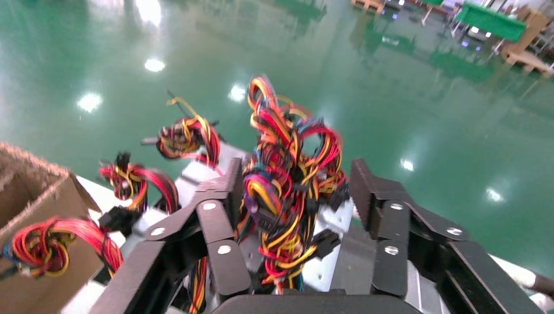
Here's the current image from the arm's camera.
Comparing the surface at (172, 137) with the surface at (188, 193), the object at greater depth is the surface at (172, 137).
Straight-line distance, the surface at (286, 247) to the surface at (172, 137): 25 cm.
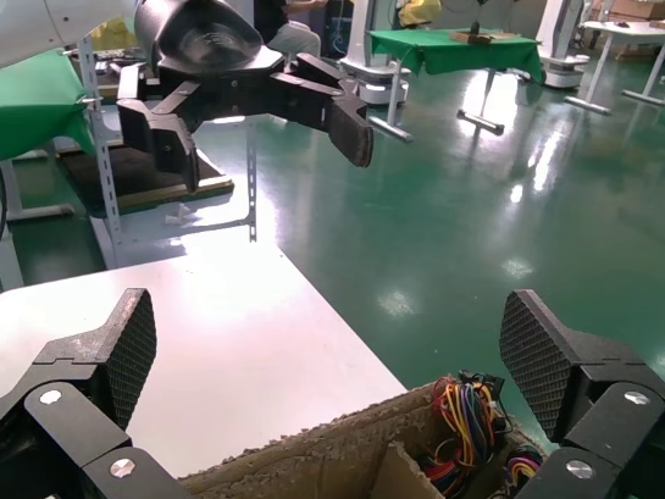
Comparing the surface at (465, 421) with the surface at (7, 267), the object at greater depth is the surface at (7, 267).
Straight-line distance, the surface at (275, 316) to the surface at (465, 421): 60 cm.
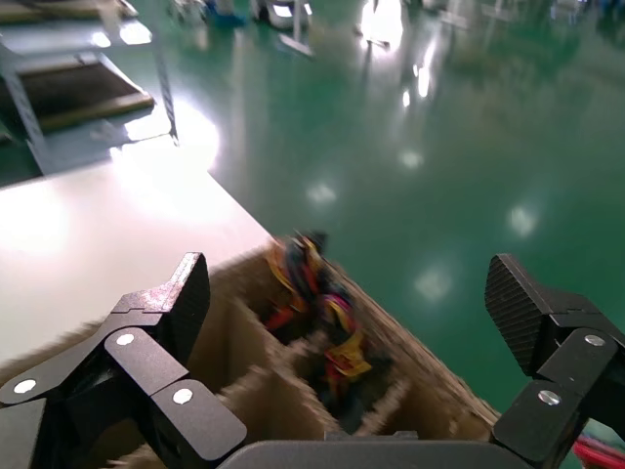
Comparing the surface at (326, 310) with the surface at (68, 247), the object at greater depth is the surface at (68, 247).
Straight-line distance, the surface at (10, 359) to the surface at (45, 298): 11 cm.
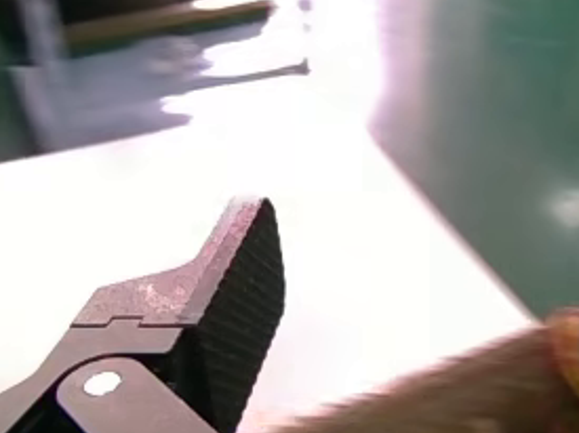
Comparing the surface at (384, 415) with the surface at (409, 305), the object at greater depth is the surface at (409, 305).
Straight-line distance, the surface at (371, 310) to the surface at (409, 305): 4 cm.
